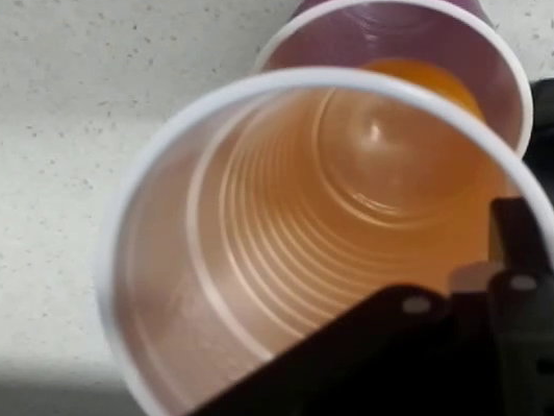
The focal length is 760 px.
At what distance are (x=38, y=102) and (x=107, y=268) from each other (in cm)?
27.5

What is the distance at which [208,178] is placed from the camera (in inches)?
7.32

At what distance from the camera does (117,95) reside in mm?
403

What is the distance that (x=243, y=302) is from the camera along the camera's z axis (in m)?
0.20

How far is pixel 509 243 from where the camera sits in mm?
143

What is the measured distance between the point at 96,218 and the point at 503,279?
365mm

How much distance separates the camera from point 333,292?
21.2 cm

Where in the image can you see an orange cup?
[367, 219]

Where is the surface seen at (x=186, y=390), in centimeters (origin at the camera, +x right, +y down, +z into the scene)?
(-1.9, 4.0, 17.6)

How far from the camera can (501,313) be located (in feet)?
0.38

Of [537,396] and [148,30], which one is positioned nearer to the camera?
[537,396]

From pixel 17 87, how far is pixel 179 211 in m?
0.26

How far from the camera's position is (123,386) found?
0.57 metres

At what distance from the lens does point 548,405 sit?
90mm

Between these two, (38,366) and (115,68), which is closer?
(115,68)

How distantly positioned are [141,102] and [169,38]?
4.3 cm

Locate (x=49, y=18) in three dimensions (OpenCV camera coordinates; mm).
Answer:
(-106, -90, 379)

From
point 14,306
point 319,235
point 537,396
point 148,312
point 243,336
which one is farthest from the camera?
point 14,306
